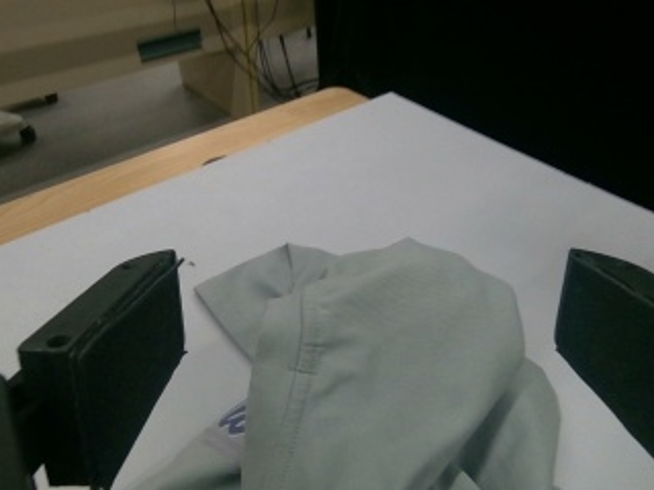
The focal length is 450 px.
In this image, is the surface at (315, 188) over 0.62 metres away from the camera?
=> No.
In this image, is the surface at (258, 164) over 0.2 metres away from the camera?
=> Yes.
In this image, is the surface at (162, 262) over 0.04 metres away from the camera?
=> Yes.
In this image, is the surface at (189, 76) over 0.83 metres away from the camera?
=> Yes.
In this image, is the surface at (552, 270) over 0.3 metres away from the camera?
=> Yes.
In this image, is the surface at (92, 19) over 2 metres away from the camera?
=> No.
